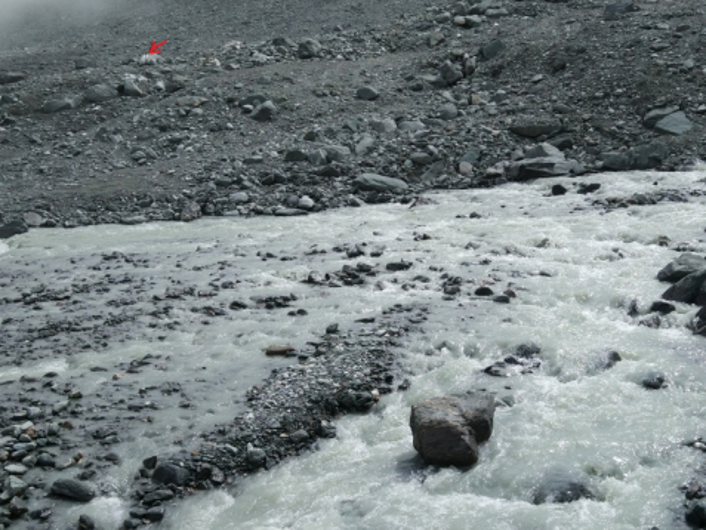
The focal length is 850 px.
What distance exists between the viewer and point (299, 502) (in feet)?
25.0

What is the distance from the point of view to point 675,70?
2081 cm

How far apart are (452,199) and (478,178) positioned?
4.48 ft

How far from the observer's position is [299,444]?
852 centimetres

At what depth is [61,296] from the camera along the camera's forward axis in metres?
12.8

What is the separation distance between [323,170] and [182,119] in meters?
5.39

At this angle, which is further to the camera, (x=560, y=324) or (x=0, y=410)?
(x=560, y=324)

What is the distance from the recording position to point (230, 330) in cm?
1116

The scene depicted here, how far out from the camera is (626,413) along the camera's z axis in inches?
336

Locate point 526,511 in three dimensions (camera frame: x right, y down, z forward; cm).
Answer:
(148, 210, 713)

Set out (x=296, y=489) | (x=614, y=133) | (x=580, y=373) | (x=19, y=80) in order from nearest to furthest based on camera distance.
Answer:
(x=296, y=489)
(x=580, y=373)
(x=614, y=133)
(x=19, y=80)

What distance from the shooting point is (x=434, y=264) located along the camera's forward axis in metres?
13.3

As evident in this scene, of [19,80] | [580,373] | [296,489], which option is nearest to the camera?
[296,489]

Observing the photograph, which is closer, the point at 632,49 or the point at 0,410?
the point at 0,410

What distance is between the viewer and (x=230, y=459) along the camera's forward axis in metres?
8.27

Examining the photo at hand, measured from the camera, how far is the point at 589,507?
7.08 metres

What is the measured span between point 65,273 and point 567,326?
324 inches

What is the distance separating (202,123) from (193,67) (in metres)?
4.91

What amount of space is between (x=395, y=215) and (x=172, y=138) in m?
7.45

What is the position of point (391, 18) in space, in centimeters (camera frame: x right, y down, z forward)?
(150, -947, 3269)

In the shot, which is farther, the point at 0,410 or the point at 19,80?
the point at 19,80

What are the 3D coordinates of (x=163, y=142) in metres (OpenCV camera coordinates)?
(-4.68, -3.03, 21.38)

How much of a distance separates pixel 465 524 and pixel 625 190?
11.2 m
